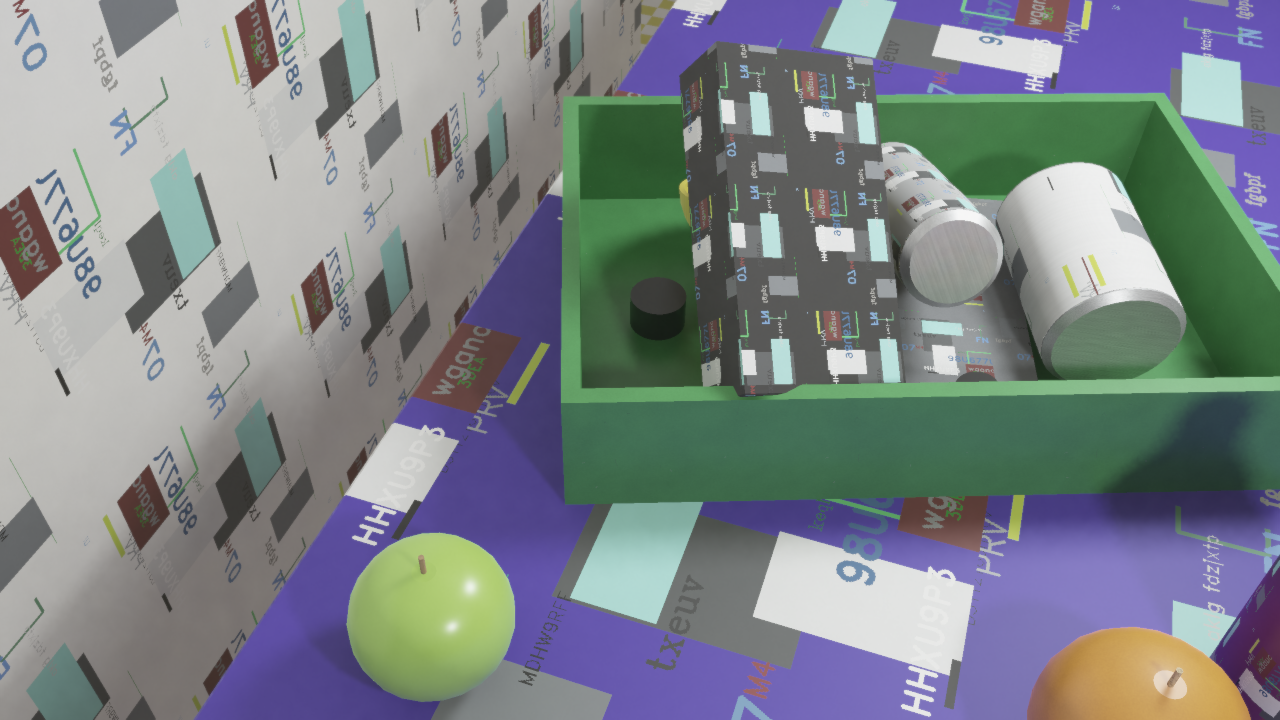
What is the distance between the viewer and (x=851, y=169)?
0.578 m

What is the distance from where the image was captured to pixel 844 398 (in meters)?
0.541

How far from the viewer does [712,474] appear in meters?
0.576

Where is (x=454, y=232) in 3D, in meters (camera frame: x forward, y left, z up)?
(1.260, 0.201, 0.138)

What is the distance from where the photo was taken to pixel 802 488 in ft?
1.925

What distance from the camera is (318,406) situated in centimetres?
106.0

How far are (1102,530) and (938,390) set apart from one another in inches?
4.80

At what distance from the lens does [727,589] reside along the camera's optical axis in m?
0.554

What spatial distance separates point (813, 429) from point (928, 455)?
0.207ft

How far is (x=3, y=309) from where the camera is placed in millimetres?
667

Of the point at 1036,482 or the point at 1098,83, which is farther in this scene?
the point at 1098,83

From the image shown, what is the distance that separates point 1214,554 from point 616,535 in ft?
0.969

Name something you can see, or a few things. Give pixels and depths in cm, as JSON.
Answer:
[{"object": "box", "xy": [789, 220], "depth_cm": 55.9}, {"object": "cap", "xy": [657, 308], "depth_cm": 65.9}]

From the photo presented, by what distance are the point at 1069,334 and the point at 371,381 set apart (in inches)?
29.02

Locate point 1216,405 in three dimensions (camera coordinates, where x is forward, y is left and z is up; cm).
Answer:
(55.6, -27.6, -2.2)

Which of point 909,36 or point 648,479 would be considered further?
point 909,36

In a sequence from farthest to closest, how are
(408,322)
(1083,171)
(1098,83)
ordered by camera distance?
(408,322)
(1098,83)
(1083,171)

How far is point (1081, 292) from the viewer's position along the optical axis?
1.954ft
